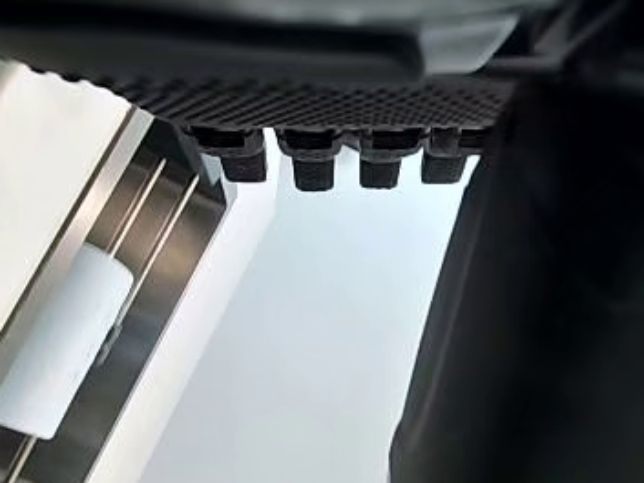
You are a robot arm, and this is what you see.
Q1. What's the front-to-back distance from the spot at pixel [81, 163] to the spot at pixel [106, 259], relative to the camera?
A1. 14.0 cm.

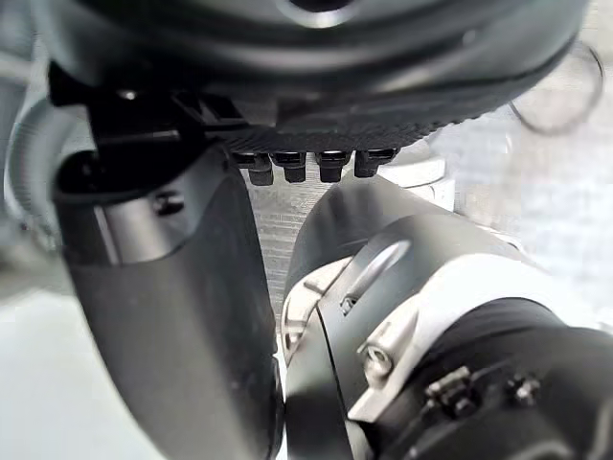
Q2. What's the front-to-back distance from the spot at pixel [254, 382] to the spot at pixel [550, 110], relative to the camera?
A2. 46.4 cm.

